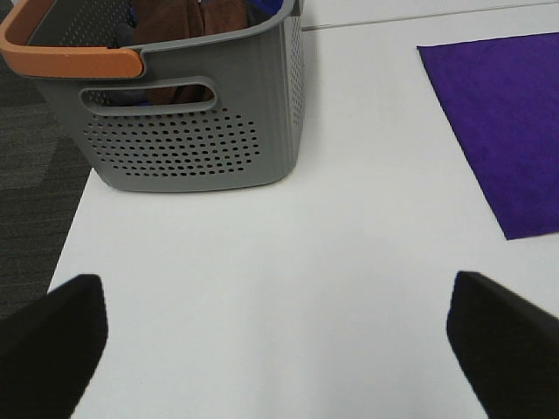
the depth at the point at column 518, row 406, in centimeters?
Estimated at 9.2 cm.

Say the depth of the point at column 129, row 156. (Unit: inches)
The depth is 17.6 in.

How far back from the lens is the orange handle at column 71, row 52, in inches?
It's about 13.5 in away.

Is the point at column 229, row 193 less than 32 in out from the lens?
yes

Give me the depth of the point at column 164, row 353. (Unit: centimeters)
Depth: 37.6 cm.

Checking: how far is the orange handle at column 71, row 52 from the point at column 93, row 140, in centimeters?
roughly 11.0 cm

